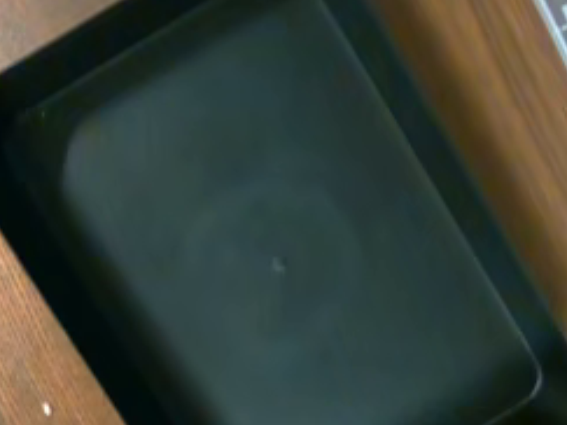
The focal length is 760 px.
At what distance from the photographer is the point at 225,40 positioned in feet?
1.199

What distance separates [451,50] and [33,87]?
197mm

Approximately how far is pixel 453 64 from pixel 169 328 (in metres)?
0.189

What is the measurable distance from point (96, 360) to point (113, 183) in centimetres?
8.4

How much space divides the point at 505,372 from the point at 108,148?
22.3 centimetres

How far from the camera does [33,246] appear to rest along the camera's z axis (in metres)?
0.360

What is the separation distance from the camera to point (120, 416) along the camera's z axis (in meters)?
0.373

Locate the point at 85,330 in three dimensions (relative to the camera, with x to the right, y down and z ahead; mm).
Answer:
(-93, 56, 362)

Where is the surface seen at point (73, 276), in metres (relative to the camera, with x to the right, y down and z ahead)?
(-0.100, 0.031, 0.368)

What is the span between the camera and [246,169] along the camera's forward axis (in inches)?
14.49

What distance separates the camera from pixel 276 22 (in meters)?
0.365

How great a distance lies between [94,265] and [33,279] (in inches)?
1.32

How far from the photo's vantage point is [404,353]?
14.63 inches

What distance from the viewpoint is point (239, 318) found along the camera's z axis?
1.216 ft

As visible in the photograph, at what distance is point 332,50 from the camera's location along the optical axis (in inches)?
14.41

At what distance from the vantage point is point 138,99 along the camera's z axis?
1.202 feet

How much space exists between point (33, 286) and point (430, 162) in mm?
200

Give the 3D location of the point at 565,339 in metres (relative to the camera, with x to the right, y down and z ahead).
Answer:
(0.133, 0.060, 0.347)
